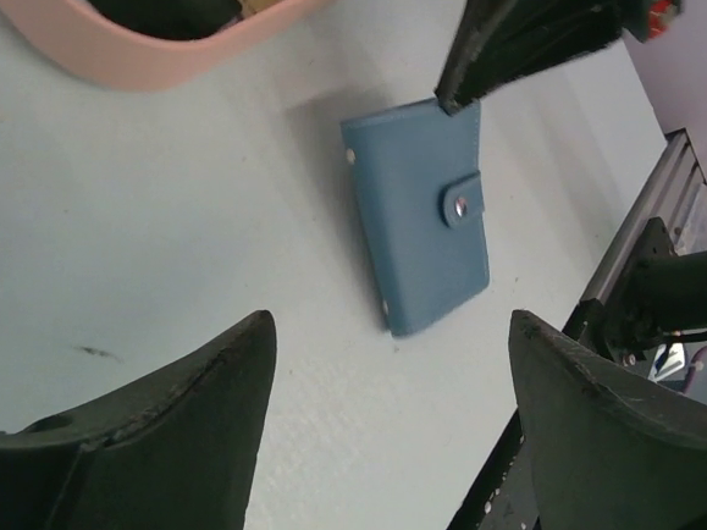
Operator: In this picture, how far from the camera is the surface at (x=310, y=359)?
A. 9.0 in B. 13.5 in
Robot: A
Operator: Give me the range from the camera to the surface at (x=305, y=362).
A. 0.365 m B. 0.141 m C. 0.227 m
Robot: C
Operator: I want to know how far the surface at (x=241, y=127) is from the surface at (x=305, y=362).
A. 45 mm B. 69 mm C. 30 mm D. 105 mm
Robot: D
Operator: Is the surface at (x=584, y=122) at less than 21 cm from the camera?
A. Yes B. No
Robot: B
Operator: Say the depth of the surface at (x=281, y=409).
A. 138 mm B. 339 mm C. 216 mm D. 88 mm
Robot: C
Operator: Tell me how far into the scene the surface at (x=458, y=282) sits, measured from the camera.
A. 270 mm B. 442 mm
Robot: A
